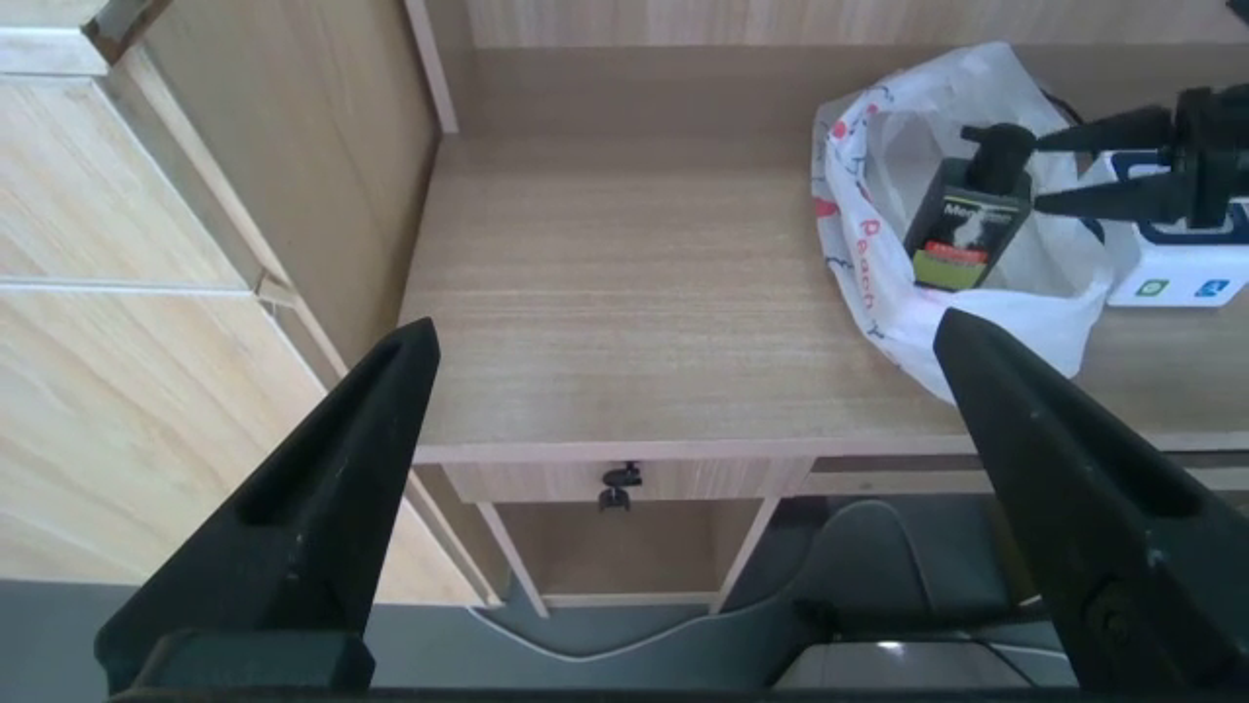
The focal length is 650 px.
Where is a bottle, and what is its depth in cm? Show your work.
Location: (972, 213)
Opposite edges: (930, 185), (1017, 229)
Size in the image = √((1017 - 930)² + (229 - 185)²) = 97 px
True size ≈ 6.5 cm
Depth = focal length × true size / size in the image = 650 × 6.5 / 97 = 43.6 cm
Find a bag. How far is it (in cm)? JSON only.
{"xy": [886, 137], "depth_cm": 57.4}
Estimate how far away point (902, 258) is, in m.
0.402
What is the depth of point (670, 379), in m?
0.447
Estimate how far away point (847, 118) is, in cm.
52.5
